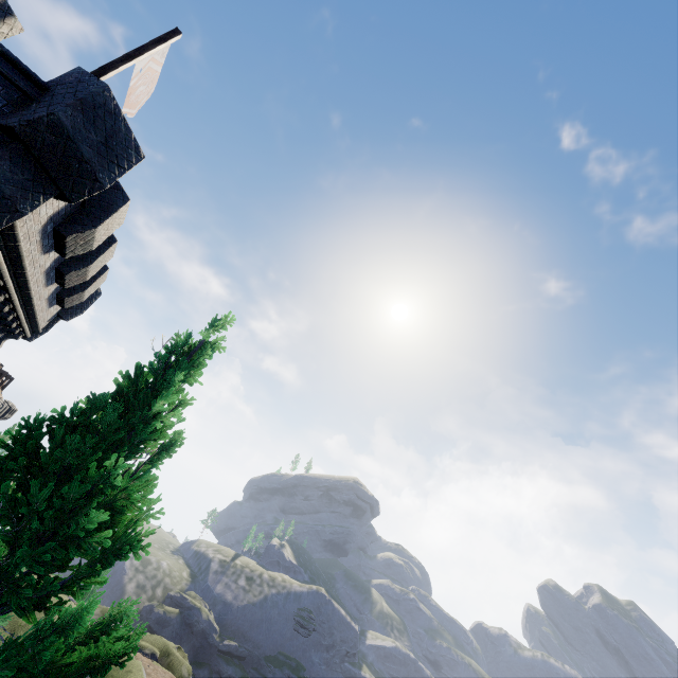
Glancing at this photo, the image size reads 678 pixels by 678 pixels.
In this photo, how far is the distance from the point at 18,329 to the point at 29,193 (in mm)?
8165

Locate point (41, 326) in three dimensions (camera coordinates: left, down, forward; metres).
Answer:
(11.36, -0.47, 12.96)

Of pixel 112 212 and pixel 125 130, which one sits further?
pixel 112 212

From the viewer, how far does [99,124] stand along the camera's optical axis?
6148 millimetres

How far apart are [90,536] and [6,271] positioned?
694 centimetres

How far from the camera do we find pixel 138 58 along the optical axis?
27.2ft

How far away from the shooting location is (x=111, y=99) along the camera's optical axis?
6.22 meters

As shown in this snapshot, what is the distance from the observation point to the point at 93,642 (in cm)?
317

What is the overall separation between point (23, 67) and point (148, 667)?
70.1 metres

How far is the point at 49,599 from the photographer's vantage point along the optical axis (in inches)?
142

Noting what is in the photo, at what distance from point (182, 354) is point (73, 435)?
195 centimetres

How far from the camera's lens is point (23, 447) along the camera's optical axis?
3.58 meters

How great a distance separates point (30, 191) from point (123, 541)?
5.89 m

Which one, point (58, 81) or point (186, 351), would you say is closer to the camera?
point (186, 351)

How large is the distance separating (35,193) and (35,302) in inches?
226

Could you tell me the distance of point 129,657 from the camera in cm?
337

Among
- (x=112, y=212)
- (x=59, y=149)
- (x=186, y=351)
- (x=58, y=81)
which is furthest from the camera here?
(x=112, y=212)

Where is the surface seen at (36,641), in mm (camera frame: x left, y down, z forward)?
(2598, 2598, 2912)

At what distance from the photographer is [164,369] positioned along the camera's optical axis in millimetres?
4832

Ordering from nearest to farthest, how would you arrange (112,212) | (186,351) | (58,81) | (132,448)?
(132,448) → (186,351) → (58,81) → (112,212)

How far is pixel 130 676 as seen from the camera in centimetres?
2894

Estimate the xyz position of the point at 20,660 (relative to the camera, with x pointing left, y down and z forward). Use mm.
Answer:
(2736, 2764, 2914)
